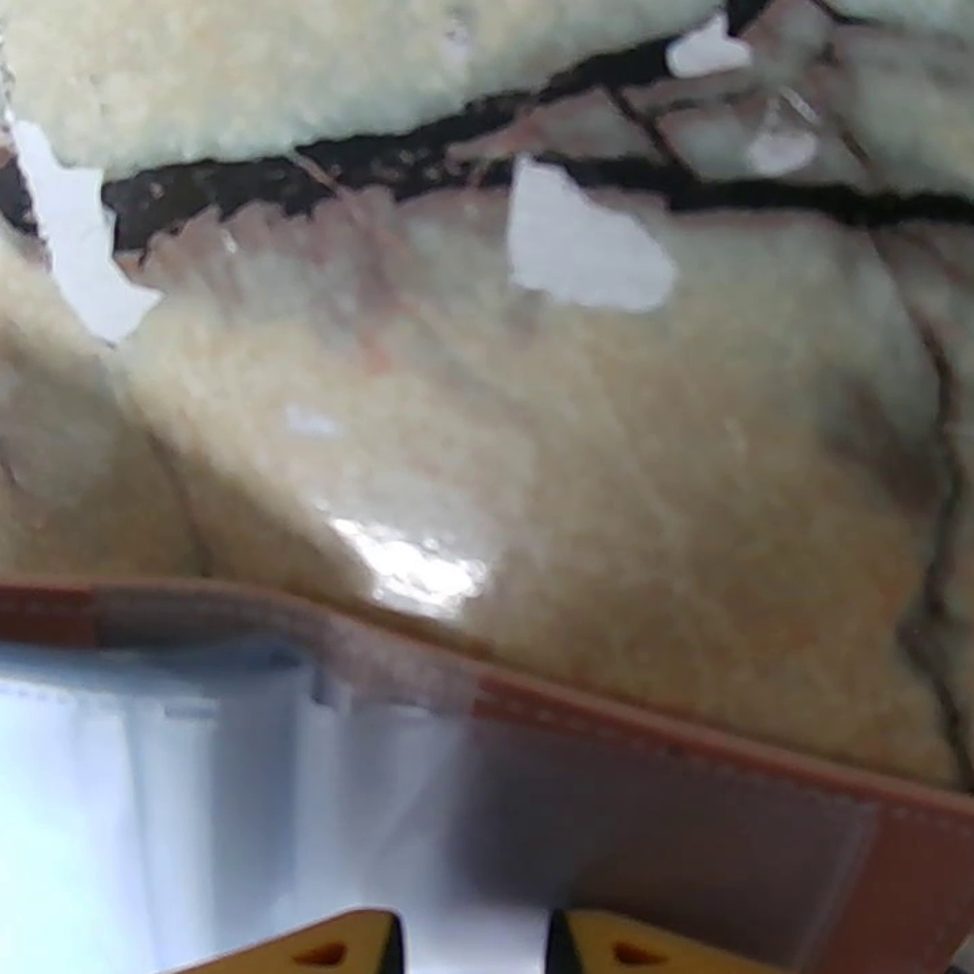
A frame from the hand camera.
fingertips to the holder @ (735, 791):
2.7 cm.
